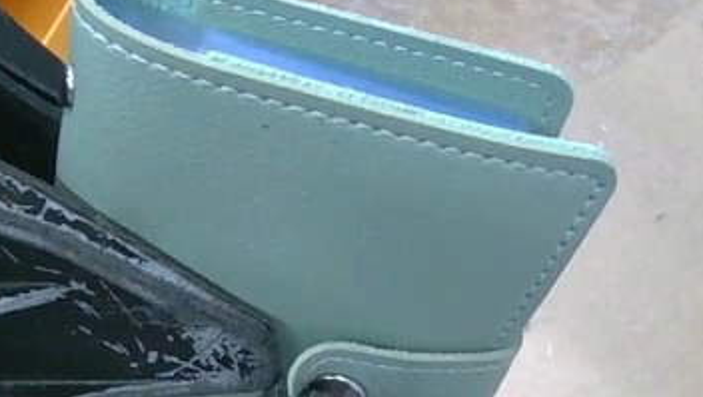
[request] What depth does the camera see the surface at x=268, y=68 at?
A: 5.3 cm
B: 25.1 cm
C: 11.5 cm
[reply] C
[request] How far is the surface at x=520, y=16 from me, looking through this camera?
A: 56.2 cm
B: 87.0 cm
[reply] A
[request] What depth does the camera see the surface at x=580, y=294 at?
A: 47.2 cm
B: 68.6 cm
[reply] A
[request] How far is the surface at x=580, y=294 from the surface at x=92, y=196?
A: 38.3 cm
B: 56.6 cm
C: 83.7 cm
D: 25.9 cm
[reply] A
